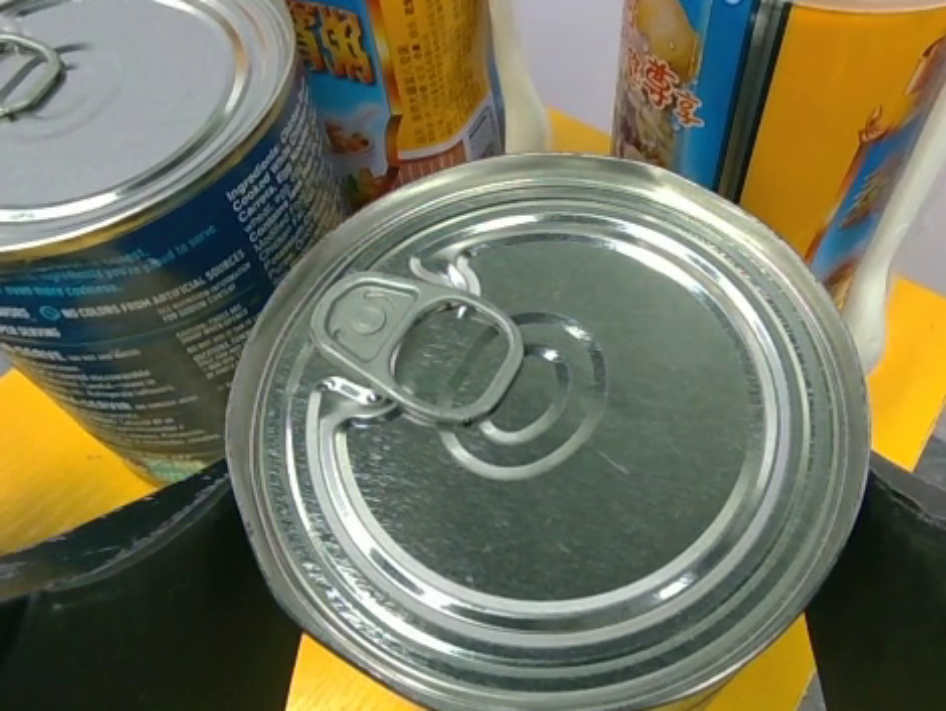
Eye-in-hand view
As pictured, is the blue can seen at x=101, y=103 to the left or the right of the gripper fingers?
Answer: Left.
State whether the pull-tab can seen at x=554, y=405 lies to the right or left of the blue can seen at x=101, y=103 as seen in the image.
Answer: Right.
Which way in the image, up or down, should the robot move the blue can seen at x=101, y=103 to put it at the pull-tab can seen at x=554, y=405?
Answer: Down.
